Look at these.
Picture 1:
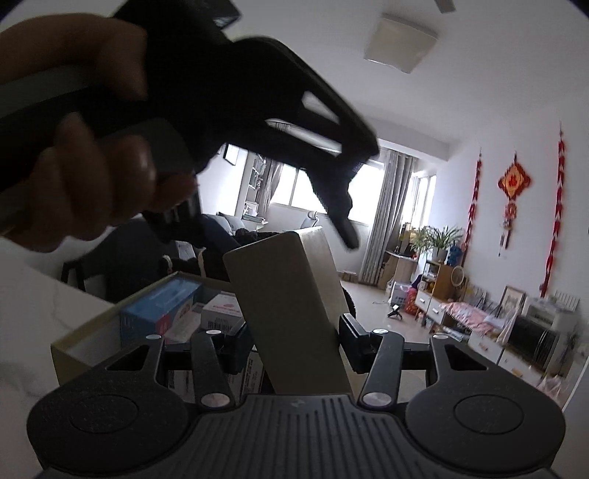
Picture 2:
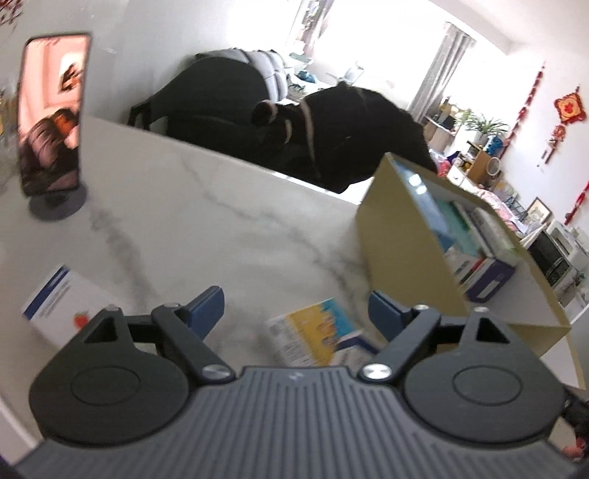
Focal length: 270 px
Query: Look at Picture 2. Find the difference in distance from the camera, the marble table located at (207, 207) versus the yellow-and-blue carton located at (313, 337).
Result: 0.11m
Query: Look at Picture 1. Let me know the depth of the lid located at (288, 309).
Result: 0.12m
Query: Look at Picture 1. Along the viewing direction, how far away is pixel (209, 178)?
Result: 2.47m
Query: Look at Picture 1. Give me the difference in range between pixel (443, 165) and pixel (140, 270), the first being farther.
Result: 2.57m
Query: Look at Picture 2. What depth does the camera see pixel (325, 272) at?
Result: 0.31m
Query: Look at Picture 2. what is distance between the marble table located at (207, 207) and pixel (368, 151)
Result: 0.71m
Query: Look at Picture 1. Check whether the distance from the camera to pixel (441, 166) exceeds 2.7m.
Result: Yes
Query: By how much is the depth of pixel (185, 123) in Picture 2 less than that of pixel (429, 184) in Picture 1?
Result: 3.02m
